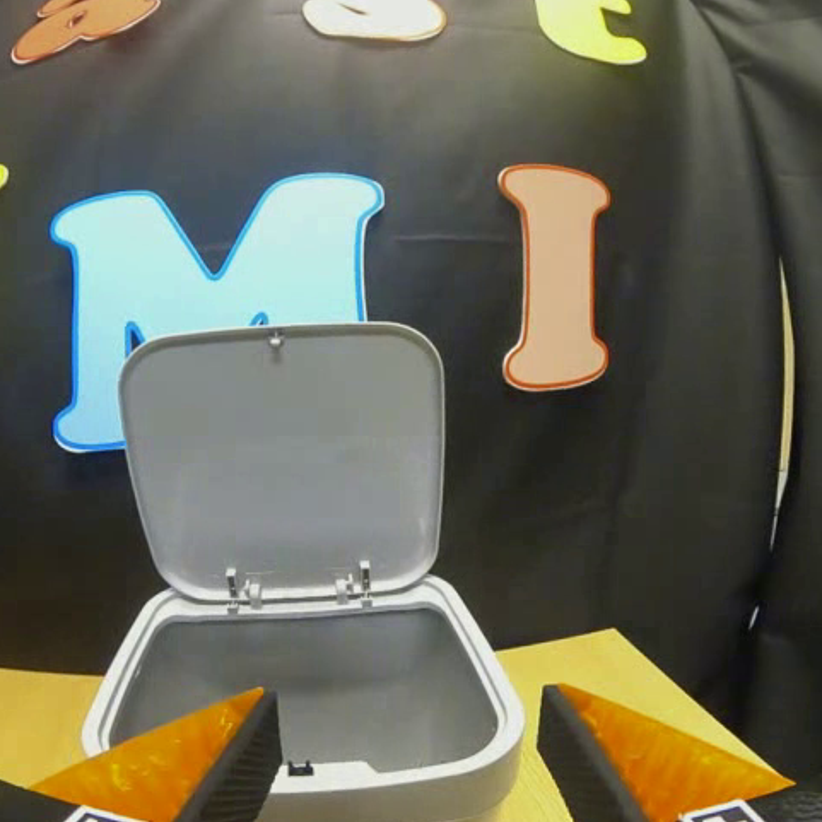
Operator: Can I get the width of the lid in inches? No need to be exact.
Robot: 7
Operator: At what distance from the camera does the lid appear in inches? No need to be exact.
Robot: 12
